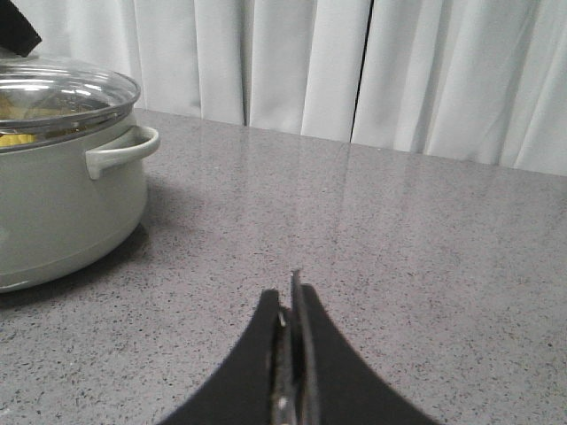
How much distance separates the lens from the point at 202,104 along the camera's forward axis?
81.3 cm

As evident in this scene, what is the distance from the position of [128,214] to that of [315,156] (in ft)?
1.17

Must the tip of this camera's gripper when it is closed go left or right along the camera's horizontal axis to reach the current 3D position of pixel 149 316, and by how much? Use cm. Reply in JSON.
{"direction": "left", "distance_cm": 11.1}

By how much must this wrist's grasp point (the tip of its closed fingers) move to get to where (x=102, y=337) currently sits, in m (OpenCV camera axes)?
(-0.140, 0.072, 0.220)

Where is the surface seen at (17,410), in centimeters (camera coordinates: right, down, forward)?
(-16.8, 13.3, 28.0)

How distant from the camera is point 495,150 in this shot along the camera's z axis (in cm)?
70.4

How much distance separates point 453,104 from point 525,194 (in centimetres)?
17.3

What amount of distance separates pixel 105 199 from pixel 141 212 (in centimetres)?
6.7

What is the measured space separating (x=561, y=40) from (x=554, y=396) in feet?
1.67

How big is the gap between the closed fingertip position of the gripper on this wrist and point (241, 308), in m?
0.27

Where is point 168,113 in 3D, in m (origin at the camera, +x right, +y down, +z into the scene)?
(-0.214, -0.170, 0.837)

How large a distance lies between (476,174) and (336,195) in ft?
0.81

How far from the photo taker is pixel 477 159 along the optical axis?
71.5 centimetres

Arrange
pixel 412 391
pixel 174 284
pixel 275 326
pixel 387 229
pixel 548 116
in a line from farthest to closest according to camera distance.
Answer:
1. pixel 548 116
2. pixel 387 229
3. pixel 174 284
4. pixel 412 391
5. pixel 275 326

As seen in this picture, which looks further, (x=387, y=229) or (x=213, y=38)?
(x=213, y=38)

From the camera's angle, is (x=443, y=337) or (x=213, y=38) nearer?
(x=443, y=337)

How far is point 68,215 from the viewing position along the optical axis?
350mm

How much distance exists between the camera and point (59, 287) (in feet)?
1.25

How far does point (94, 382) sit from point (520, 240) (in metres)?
0.46

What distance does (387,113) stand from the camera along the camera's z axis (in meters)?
0.73

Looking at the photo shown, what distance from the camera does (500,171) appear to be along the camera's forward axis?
689 mm

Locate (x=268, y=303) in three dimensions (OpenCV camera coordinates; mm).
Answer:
(-3, 24, 103)

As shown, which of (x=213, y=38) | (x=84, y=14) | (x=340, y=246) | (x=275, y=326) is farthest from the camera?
(x=84, y=14)

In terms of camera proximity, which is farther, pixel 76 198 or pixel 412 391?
pixel 76 198

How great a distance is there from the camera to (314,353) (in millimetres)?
81

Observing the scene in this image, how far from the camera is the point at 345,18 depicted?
67.7cm

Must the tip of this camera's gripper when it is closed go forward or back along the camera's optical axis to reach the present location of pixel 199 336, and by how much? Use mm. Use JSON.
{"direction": "forward", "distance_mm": 227}
